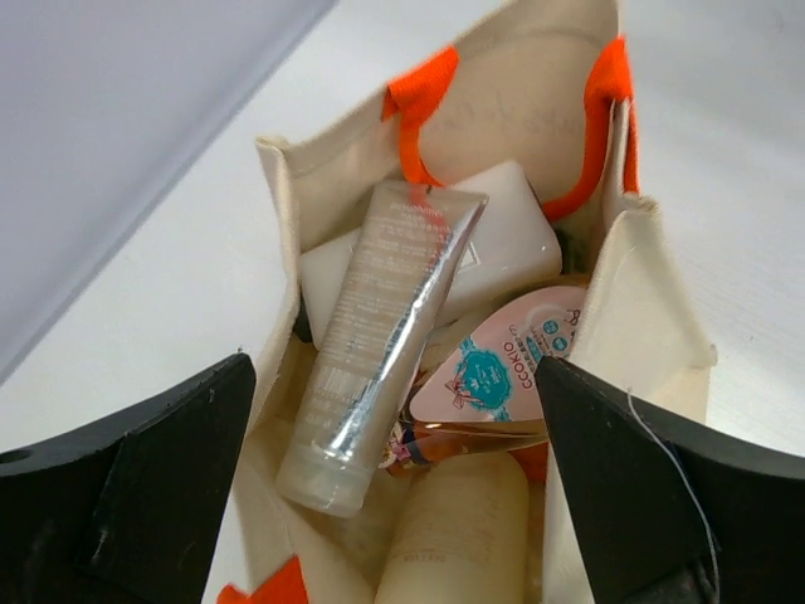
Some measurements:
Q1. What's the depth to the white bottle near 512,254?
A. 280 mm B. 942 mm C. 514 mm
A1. A

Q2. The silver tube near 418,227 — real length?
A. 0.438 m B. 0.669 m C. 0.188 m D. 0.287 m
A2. C

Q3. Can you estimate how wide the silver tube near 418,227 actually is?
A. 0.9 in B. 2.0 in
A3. B

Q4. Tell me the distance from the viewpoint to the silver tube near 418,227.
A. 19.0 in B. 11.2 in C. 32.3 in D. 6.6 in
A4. B

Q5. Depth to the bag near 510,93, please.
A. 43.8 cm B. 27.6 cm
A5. B

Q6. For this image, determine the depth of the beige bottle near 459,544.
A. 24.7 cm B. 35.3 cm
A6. A

